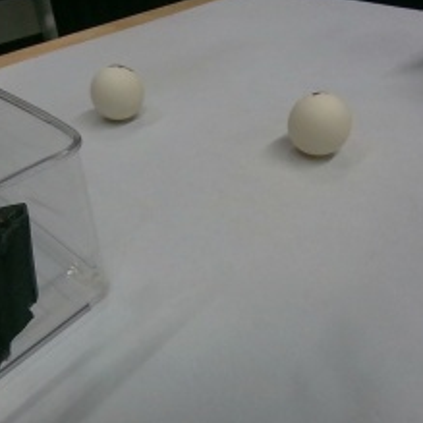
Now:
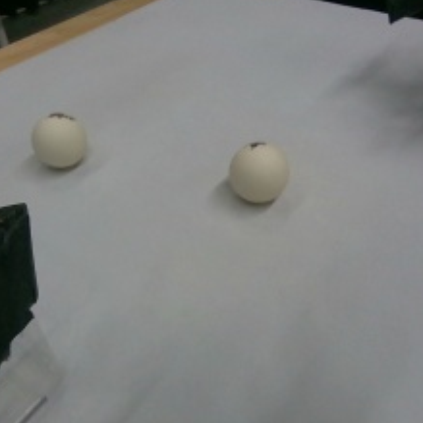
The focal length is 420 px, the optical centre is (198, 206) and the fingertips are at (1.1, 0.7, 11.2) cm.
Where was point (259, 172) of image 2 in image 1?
[320, 119]
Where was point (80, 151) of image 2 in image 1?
[137, 104]
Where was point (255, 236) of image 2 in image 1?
[313, 187]
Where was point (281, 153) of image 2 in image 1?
[344, 105]
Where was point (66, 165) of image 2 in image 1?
[123, 117]
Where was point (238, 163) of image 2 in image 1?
[299, 110]
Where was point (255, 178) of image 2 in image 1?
[316, 126]
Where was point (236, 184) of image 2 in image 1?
[295, 135]
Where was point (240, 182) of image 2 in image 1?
[299, 132]
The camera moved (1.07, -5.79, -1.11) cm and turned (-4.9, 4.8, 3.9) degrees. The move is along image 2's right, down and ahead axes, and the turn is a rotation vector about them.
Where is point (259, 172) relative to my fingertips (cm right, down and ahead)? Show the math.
Same point in image 1: (320, 119)
Lens distortion: small
Corrected for the turn = (320, 119) rotated by (4.9, -4.8, -3.9) degrees = (278, 76)
Shift in y = 76 - 172 = -96 px
Pixels from centre = 76 - 206 = -130 px
Depth = (focal length × move down - pixels from centre × move ahead) / shift = (420 × (-5.79) - (-130) × (-1.11)) / (-96) = (-2431.8 - 144.3) / (-96) = -2576.1 / (-96) = 26.8 cm
Right of the camera = (x - centre x) × depth / focal length = (259 - 198) × 26.8 / 420 = 3.9 cm
Down from the camera = (y - centre y) × depth / focal length = (172 - 206) × 26.8 / 420 = -2.2 cm
From the fingertips = (right, down, depth) - fingertips = (3.9, -2.2, 26.8) - (1.1, 0.7, 11.2) = (2.8, -2.9, 15.6) cm
Would closing now pinch that exact spot? no
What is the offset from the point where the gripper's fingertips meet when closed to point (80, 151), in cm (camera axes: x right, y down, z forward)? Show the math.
Same point in image 1: (137, 104)
Lens distortion: small
Corrected for the turn = (137, 104) rotated by (4.9, -4.8, -3.9) degrees = (90, 69)
Shift in y = 69 - 151 = -82 px
Pixels from centre = 69 - 206 = -137 px
Depth = (focal length × move down - pixels from centre × move ahead) / shift = (420 × (-5.79) - (-137) × (-1.11)) / (-82) = (-2431.8 - 152.07) / (-82) = -2583.87 / (-82) = 31.5 cm
Right of the camera = (x - centre x) × depth / focal length = (80 - 198) × 31.5 / 420 = -8.8 cm
Down from the camera = (y - centre y) × depth / focal length = (151 - 206) × 31.5 / 420 = -4.1 cm
From the fingertips = (right, down, depth) - fingertips = (-8.8, -4.1, 31.5) - (1.1, 0.7, 11.2) = (-9.9, -4.8, 20.3) cm
Would closing now pinch that exact spot? no
